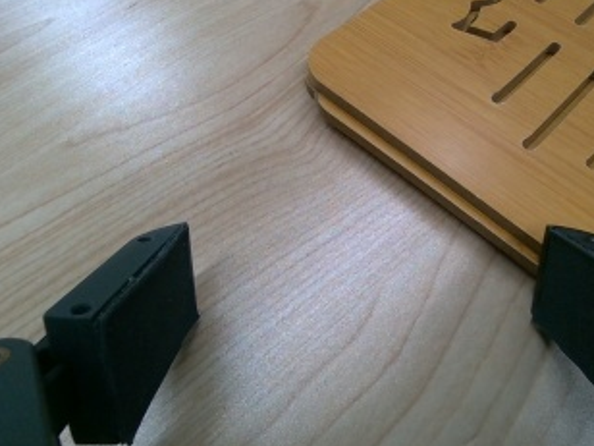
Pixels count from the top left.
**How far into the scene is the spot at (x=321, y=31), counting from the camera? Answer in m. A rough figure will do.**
I'd say 0.15 m.

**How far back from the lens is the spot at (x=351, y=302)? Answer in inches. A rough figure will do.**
Roughly 4 in from the viewpoint.

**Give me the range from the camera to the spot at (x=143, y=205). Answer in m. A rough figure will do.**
I'd say 0.12 m.

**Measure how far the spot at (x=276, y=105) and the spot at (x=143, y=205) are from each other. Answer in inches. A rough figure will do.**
Roughly 2 in in a straight line.

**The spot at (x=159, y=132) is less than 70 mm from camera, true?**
No.

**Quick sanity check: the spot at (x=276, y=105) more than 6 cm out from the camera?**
Yes.

